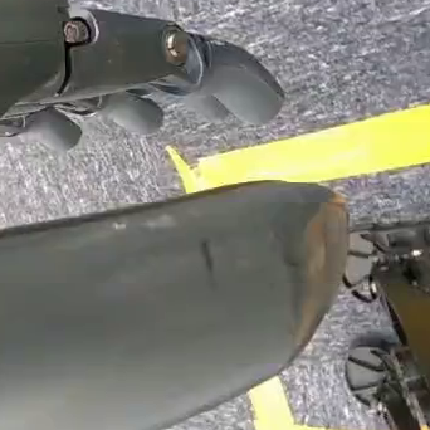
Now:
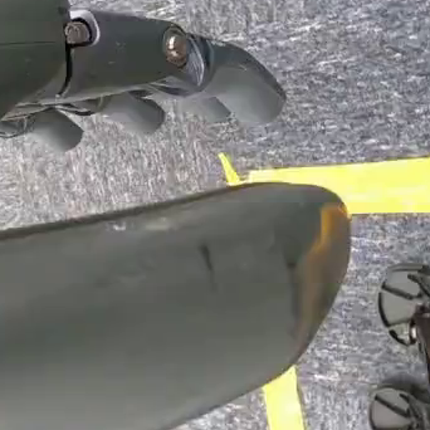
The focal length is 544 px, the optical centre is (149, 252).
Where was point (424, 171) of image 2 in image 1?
[359, 134]
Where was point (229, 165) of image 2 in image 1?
[178, 156]
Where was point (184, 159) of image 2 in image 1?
[133, 156]
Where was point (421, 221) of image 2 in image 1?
[365, 182]
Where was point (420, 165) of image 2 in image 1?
[355, 128]
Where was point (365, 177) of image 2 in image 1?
[306, 148]
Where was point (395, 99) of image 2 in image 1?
[324, 70]
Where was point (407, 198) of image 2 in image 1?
[349, 161]
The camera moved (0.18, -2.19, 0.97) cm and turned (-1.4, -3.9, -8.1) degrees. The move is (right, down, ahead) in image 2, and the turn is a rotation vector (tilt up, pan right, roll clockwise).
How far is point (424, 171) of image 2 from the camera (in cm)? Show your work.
Match in image 1: (359, 134)
Lens distortion: small
Without the rotation = (359, 134) rotated by (1.4, 3.9, 8.1) degrees = (420, 151)
Disparity in y = 151 - 171 = -20 px
Pixels from centre = 151 - 252 = -101 px
Depth = (focal length * move down - pixels from centre * move ahead) / disparity = (544 * (-2.19) - (-101) * 0.97) / (-20) = (-1191.36 - (-97.97)) / (-20) = -1093.39 / (-20) = 54.7 cm
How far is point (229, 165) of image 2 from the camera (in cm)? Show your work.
Match in image 1: (178, 156)
Lens distortion: small
Without the rotation = (178, 156) rotated by (1.4, 3.9, 8.1) degrees = (230, 149)
Disparity in y = 149 - 165 = -16 px
Pixels from centre = 149 - 252 = -103 px
Depth = (focal length * move down - pixels from centre * move ahead) / disparity = (544 * (-2.19) - (-103) * 0.97) / (-16) = (-1191.36 - (-99.91)) / (-16) = -1091.45 / (-16) = 68.2 cm
